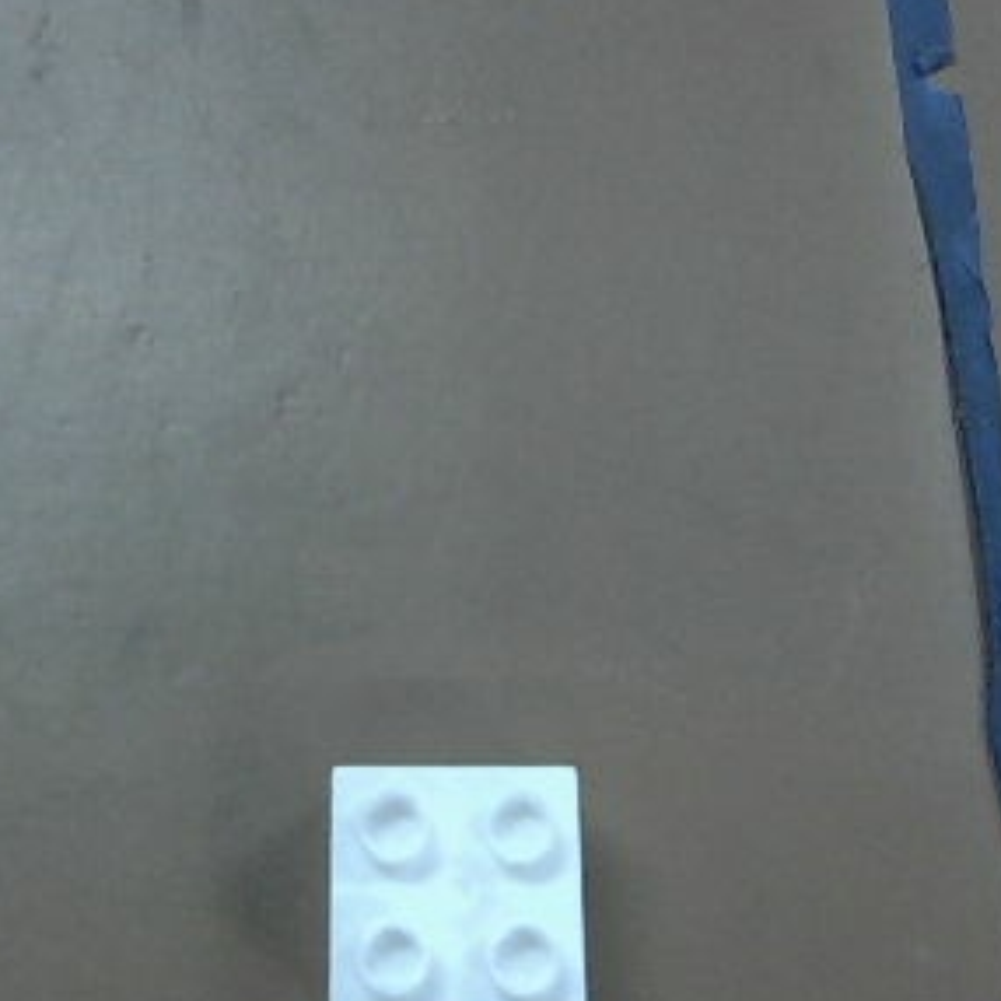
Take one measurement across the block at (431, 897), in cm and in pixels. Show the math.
Real size ≈ 3.1 cm
Edge pixels: (330, 897), (579, 897)
Apparent size = 579 − 330 = 249 px
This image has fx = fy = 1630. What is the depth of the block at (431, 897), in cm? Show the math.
Distance = focal length × real size / apparent size = 1630 × 3.1 / 249 = 20.3 cm
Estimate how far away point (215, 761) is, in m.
0.23
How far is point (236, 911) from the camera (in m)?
0.22
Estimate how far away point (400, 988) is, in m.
0.20
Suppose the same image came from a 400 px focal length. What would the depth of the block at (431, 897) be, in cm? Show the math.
Distance = focal length × real size / apparent size = 400 × 3.1 / 249 = 5.0 cm
